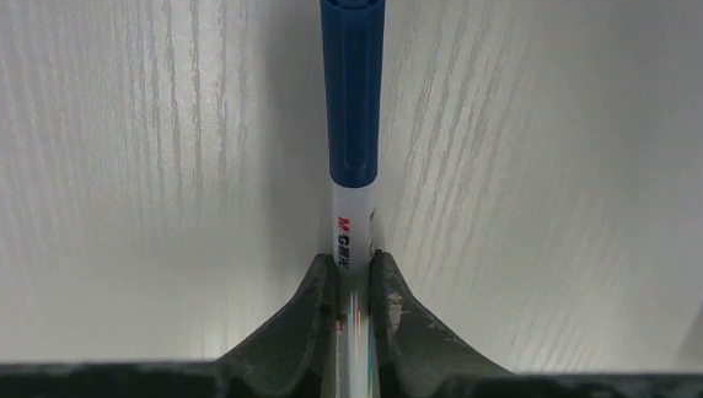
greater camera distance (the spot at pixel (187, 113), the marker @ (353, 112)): The spot at pixel (187, 113)
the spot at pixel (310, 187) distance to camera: 5.4 inches
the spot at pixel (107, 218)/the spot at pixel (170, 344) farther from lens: The spot at pixel (170, 344)
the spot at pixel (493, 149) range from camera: 5.4 inches
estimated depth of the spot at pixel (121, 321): 6.1 inches
